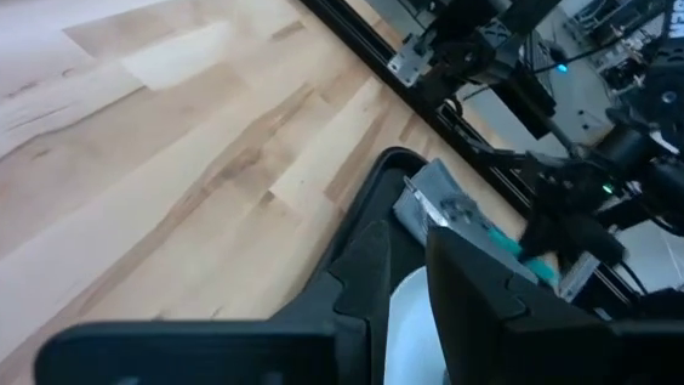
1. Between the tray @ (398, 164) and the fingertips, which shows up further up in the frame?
the tray @ (398, 164)
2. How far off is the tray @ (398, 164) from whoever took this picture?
approx. 519 millimetres
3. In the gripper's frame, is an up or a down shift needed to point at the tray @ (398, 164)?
down
